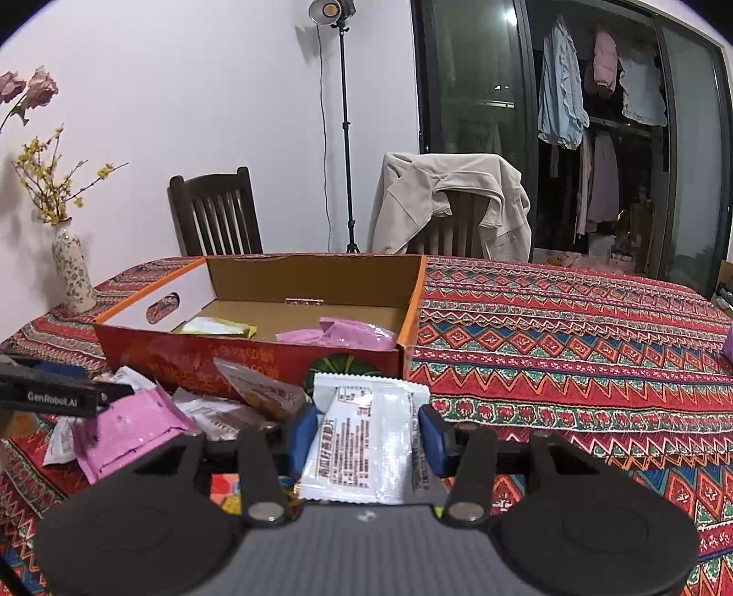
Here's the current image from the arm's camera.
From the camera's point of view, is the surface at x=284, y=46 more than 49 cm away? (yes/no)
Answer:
Yes.
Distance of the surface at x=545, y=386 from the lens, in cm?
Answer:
28 cm.
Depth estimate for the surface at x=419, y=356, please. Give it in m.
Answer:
0.34 m.
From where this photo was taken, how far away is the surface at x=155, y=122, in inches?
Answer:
28 in.
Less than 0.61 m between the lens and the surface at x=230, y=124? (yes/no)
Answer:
No.
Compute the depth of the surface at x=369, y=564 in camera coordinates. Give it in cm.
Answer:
4 cm.
